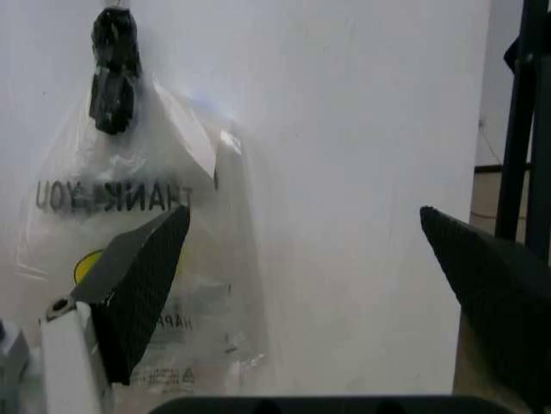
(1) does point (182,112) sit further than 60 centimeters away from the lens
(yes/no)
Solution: no
